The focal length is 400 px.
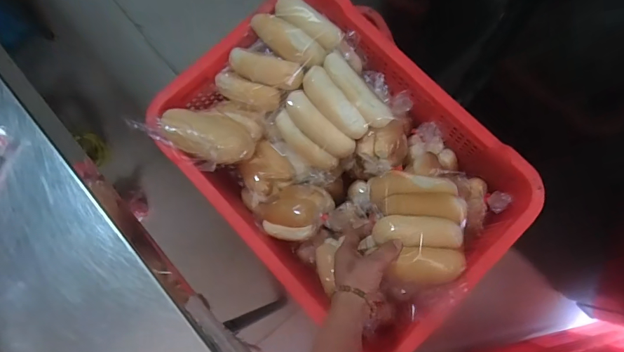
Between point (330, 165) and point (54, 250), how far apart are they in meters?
0.365

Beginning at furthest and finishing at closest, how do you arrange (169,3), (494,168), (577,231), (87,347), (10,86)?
(169,3)
(577,231)
(494,168)
(10,86)
(87,347)

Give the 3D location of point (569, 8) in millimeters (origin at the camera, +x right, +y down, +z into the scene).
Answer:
(555, -359, 817)

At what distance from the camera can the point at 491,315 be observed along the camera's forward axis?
0.991 m

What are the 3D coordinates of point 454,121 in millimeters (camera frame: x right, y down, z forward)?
(224, -84, 608)

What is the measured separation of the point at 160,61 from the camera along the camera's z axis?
4.297ft

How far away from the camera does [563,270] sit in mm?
937

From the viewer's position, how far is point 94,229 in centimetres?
41.5

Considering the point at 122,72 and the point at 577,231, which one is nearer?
the point at 577,231

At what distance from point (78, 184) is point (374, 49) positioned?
465 mm

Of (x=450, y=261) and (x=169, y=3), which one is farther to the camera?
(x=169, y=3)

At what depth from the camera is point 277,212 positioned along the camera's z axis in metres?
0.626

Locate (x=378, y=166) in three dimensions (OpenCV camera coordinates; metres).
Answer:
(0.109, -0.015, 0.640)

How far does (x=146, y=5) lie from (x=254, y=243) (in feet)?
3.629

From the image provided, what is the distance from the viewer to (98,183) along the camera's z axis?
0.455 m

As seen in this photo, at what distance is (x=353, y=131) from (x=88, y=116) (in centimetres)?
95.2

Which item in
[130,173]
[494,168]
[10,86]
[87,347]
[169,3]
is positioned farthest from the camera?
[169,3]

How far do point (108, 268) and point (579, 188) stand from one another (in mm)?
919

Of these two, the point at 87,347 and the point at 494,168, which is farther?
the point at 494,168

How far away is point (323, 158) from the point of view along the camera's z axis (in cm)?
63.0

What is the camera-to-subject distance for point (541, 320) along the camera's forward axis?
0.968 m

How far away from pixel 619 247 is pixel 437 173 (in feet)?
1.731

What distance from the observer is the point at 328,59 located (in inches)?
23.99
